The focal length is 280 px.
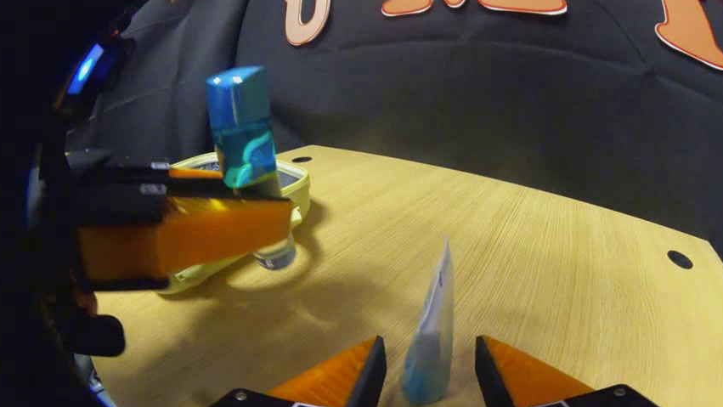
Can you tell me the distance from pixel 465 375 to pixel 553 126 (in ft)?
1.592

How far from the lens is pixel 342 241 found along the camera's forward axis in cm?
34.8

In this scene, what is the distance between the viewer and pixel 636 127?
294 mm

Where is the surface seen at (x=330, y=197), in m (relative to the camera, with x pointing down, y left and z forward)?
(-0.013, 0.054, 0.485)

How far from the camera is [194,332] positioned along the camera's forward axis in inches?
8.40

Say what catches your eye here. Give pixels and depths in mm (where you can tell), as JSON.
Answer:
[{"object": "tube", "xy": [430, 345]}, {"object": "tabletop", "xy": [559, 251], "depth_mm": 280}]

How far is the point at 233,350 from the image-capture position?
196 millimetres

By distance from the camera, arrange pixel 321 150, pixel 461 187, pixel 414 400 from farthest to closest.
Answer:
pixel 321 150
pixel 461 187
pixel 414 400

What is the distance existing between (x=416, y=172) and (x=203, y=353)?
1.708ft

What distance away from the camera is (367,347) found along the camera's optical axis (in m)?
0.127

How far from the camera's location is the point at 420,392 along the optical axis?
0.143 m

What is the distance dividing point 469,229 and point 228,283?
1.020 feet

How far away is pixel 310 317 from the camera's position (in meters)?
0.232

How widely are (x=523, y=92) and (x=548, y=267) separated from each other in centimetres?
36.6

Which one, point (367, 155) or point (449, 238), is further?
point (367, 155)

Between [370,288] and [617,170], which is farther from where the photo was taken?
[617,170]

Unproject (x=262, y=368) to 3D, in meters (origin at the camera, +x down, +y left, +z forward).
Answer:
(0.142, 0.089, 0.178)

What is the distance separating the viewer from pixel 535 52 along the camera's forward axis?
1.181 feet
